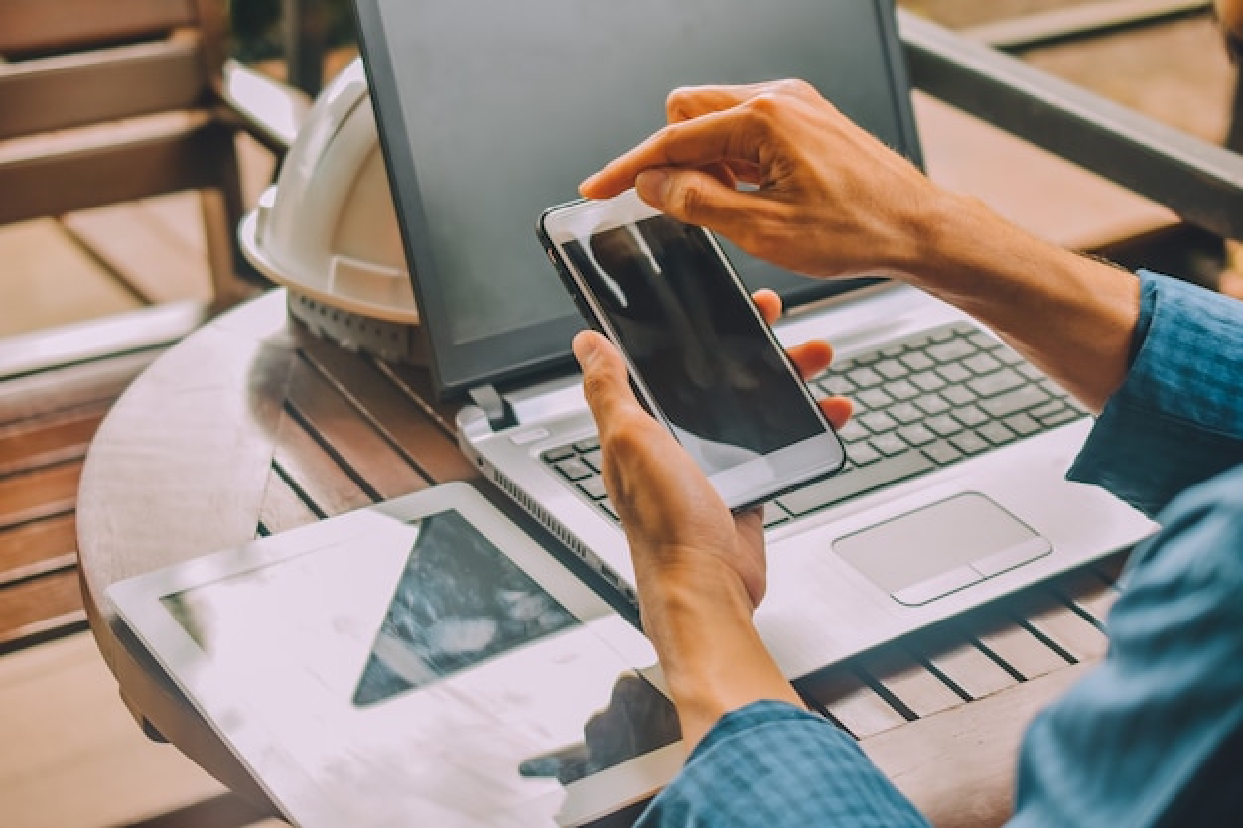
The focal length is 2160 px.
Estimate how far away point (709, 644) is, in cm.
82.8
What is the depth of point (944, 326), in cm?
112.5
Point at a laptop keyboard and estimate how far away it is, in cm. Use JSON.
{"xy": [896, 415], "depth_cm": 104.6}
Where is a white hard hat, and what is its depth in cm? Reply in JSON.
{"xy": [334, 213], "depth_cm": 110.1}
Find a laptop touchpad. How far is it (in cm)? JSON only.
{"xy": [942, 549], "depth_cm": 95.1}
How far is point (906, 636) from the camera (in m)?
0.91
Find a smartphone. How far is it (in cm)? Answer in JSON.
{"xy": [691, 346], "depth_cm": 94.0}
